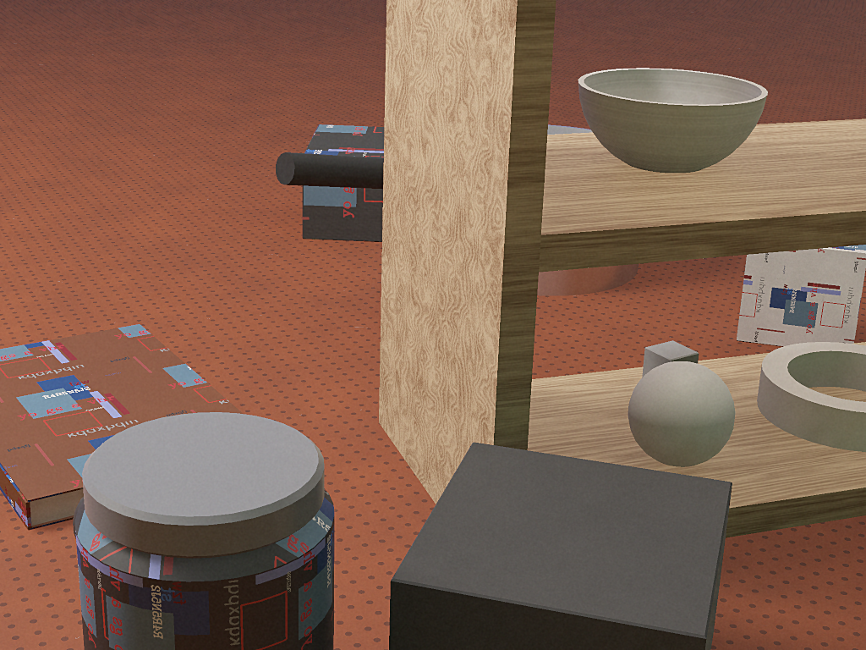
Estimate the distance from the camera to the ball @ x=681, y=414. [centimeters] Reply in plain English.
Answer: The depth is 69.4 centimeters.
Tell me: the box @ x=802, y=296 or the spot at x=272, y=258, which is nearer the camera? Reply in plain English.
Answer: The box @ x=802, y=296 is closer to the camera.
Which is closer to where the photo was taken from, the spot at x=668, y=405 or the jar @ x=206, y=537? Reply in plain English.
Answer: Looks like the jar @ x=206, y=537.
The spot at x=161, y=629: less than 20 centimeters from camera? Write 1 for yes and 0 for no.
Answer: 0
